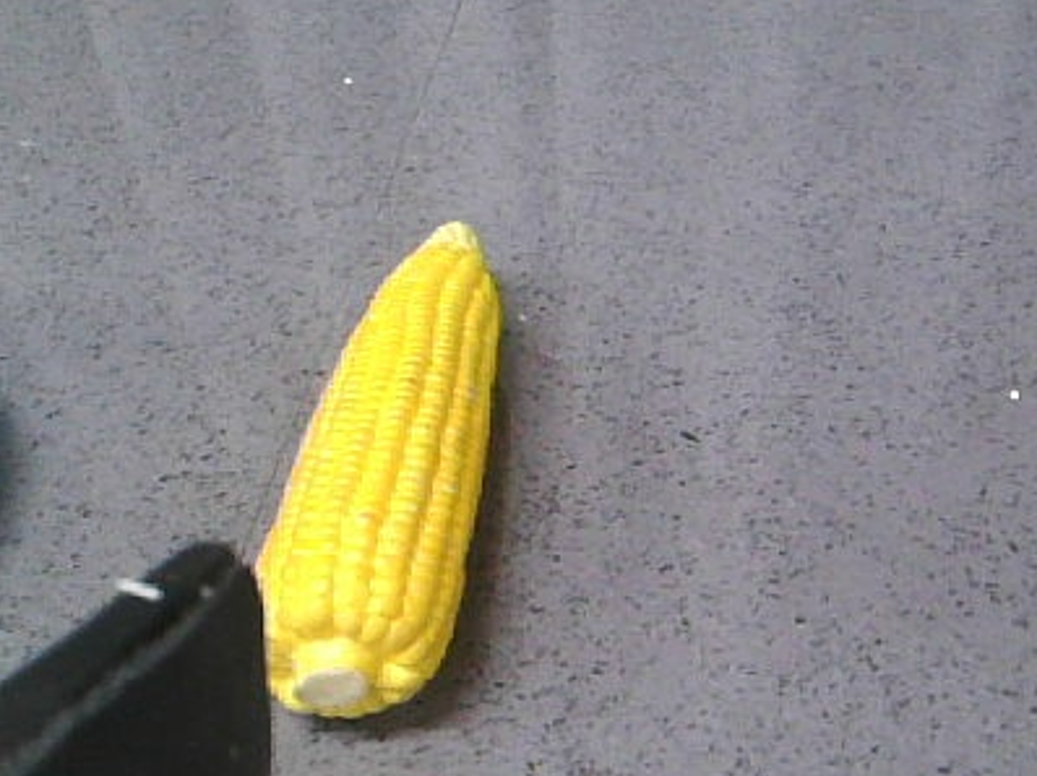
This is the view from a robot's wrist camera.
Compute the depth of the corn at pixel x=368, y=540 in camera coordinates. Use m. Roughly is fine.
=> 0.30
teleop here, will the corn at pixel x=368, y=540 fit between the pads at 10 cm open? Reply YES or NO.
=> YES
